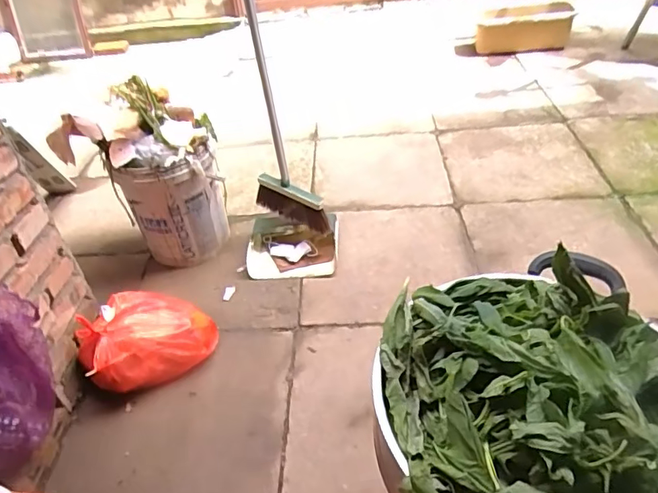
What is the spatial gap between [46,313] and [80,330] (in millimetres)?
89

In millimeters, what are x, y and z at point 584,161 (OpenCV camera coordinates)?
(913, -306, 1797)

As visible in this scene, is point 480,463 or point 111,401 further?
point 111,401

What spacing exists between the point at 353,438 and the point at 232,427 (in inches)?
10.66

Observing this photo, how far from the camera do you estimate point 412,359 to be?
18.07 inches

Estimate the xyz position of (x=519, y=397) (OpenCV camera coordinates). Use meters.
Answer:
(0.159, 0.127, 0.416)

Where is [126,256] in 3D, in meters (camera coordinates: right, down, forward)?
(-0.688, 0.035, 1.594)

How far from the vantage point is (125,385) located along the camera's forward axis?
3.587 ft

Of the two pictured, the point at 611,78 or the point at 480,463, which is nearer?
the point at 480,463

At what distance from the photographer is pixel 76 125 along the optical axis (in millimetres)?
1188

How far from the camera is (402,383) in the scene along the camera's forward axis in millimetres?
457

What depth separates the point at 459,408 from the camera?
405mm

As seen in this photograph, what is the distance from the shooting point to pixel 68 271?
1125 mm

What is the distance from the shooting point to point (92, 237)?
1.670m

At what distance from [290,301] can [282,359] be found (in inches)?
7.48

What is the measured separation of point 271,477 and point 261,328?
0.396 metres

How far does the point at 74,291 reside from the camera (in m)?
1.147

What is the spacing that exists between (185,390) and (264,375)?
199 millimetres

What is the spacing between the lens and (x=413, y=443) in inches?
16.25

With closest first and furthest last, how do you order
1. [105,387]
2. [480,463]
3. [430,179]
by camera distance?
[480,463] < [105,387] < [430,179]

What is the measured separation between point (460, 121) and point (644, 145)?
2.155 feet

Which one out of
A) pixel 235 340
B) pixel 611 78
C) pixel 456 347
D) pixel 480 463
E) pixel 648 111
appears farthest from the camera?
pixel 611 78

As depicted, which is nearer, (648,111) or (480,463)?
(480,463)
